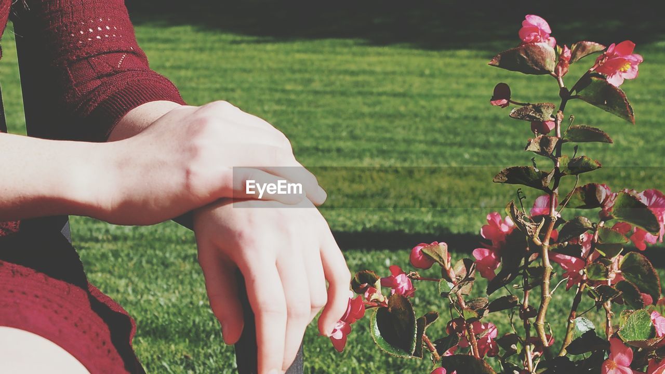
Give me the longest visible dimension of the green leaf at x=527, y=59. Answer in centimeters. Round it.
6 centimeters
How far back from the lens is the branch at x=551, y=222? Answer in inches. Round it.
39 inches
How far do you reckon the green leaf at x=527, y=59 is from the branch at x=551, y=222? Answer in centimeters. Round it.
15 centimeters
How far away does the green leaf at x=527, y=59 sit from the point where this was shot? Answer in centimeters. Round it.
96 centimeters
